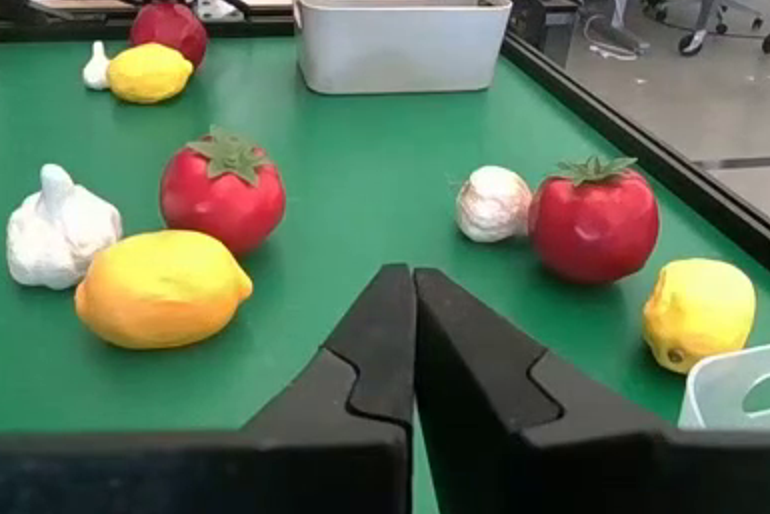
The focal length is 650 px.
If the yellow fruit seen at (165, 287) and the garlic bulb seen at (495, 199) were packed into a tray keeping their left-to-right order from the photo, which end would the yellow fruit seen at (165, 287) go in, right or left?

left

To stack the yellow fruit seen at (165, 287) on top of the garlic bulb, which way across the picture must the yellow fruit seen at (165, 287) be moved, right or left?

right

If I poke the tomato seen at (593, 213) on its right side, will it slide toward the centre of the photo?

yes

